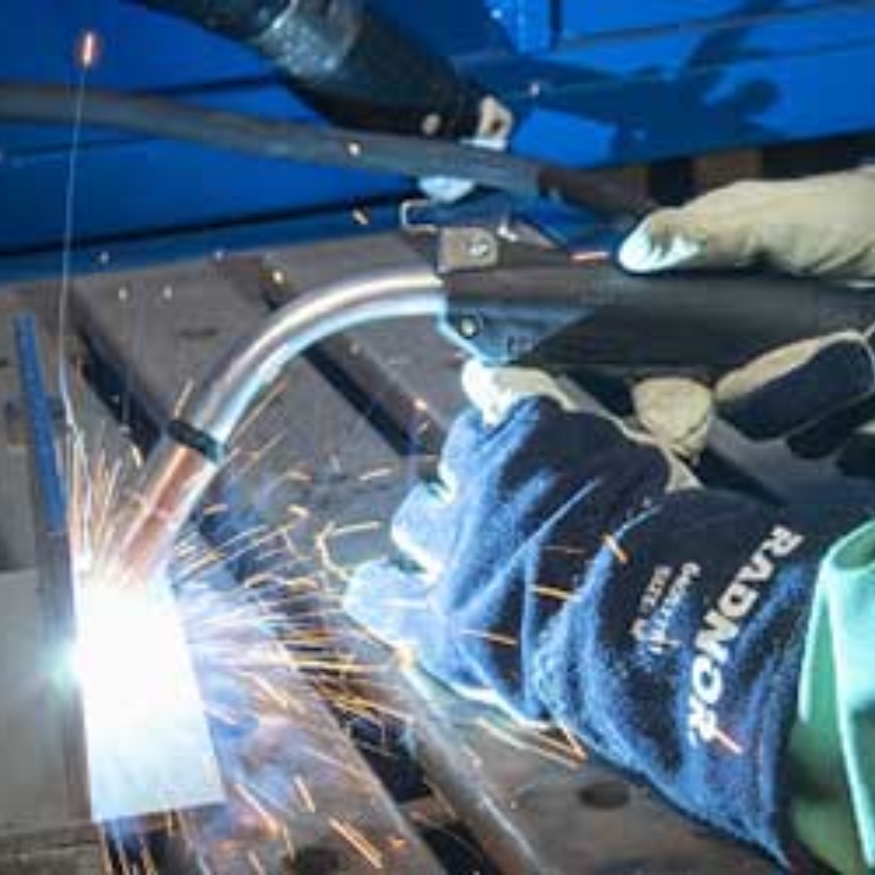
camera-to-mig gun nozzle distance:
108.0 centimetres.
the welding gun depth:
110.7 centimetres.
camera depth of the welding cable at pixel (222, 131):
130.5 centimetres.
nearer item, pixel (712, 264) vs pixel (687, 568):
Pixel (687, 568).
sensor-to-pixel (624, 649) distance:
95.7 centimetres.
